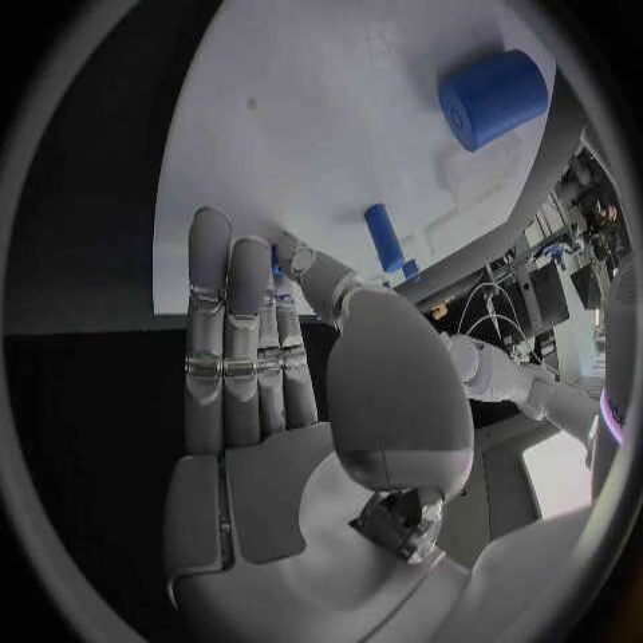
- pixel <152, 322> camera distance: 168 millimeters.
- sensor-to-pixel <453, 200> distance: 135 millimeters.
- distance from pixel <390, 139> to pixel <174, 304>: 213 millimeters.
- farther target (pixel <390, 139>, pixel <413, 237>): Pixel <413, 237>.
- depth to pixel <322, 135>: 68 millimeters.
- pixel <347, 198> camera distance: 111 millimeters.
- pixel <174, 304> observed depth: 153 millimeters.
